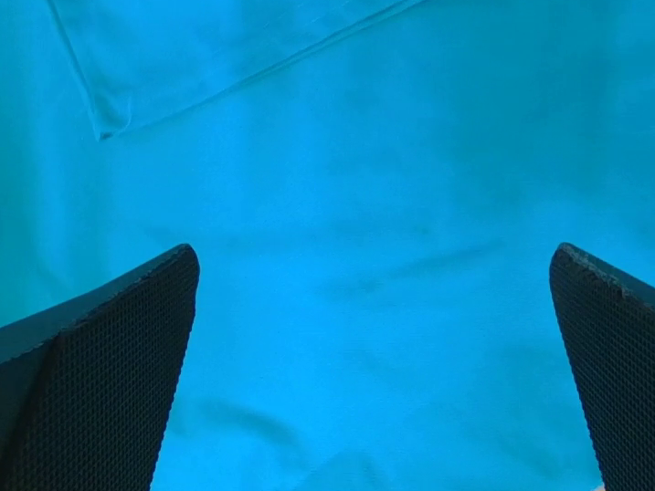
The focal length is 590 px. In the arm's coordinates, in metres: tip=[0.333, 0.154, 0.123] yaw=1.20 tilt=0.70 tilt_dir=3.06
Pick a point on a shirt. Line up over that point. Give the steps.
Shirt: pixel (379, 156)
Where the gripper would land: (442, 166)
Error right in the picture ≈ -0.027 m
Error up in the picture ≈ 0.003 m
Picture right, in the arm's axes = (cos(yaw), sin(yaw)) = (cos(1.20), sin(1.20)) = (0.362, 0.932)
Picture up, in the arm's axes = (-sin(yaw), cos(yaw)) = (-0.932, 0.362)
Move = error right × picture right + error up × picture up = -0.027 × (0.362, 0.932) + 0.003 × (-0.932, 0.362) = (-0.013, -0.024) m
Target = tip + move = (0.333, 0.154) + (-0.013, -0.024) = (0.320, 0.130) m
Length of the move = √((-0.013)² + (-0.024)²) = 0.027 m
Already lined up (within 0.02 m)? 0.027 ≥ 0.02, so no
